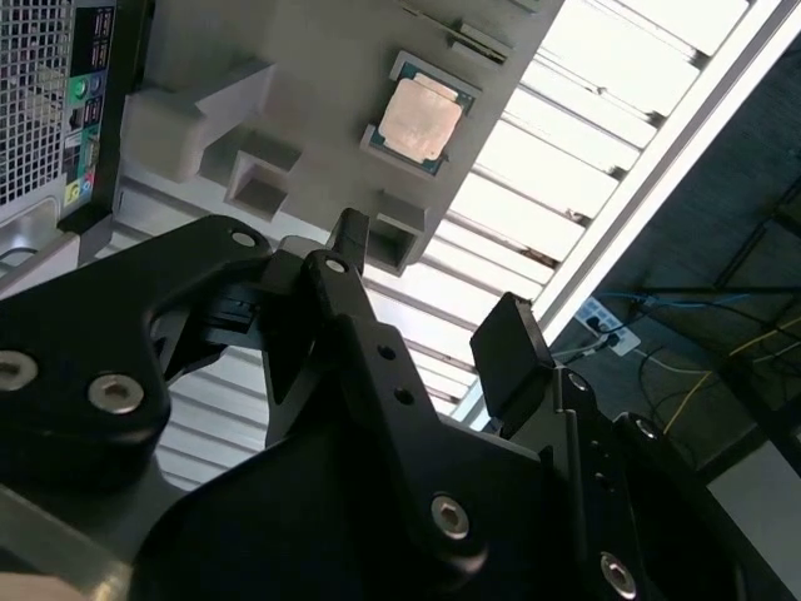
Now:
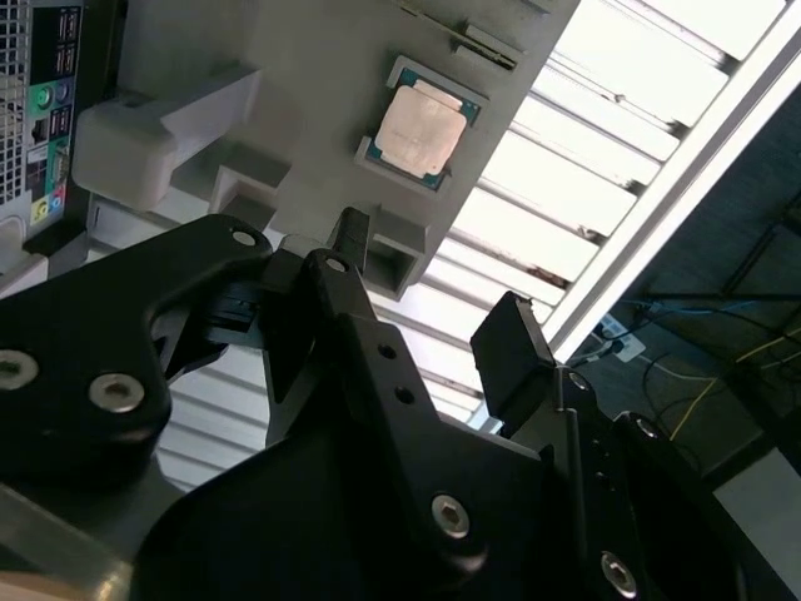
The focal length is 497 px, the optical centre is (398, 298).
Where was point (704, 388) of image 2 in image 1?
[697, 381]
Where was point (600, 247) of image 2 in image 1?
[585, 228]
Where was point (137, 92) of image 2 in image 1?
[160, 84]
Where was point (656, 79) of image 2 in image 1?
[634, 73]
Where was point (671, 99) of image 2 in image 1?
[647, 90]
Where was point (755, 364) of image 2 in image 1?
[748, 358]
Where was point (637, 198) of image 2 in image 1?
[619, 183]
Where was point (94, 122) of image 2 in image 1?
[141, 104]
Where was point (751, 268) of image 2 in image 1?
[743, 263]
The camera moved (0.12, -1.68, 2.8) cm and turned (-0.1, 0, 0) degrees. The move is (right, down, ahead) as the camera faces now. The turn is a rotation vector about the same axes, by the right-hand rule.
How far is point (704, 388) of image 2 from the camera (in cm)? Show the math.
Match in image 1: (697, 381)
Lens distortion: small
Corrected for the turn = (697, 381) rotated by (0.1, 0, 0) degrees = (697, 380)
Shift in y = 380 − 388 = -8 px, too small to triangulate
Depth ≈ 144.7 cm
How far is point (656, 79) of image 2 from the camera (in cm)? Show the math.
Match in image 1: (634, 73)
Lens distortion: small
Corrected for the turn = (634, 73) rotated by (0.1, 0, 0) degrees = (634, 72)
Shift in x = 634 − 656 = -22 px
Pixels from centre = 634 − 398 = 236 px
Depth = (focal length × move right − pixels from centre × move ahead) ÷ shift = (497 × 0.12 − 236 × 2.8) ÷ (-22) = (59.64 − 660.8) ÷ (-22) = -601.16 ÷ (-22) = 27.3 cm
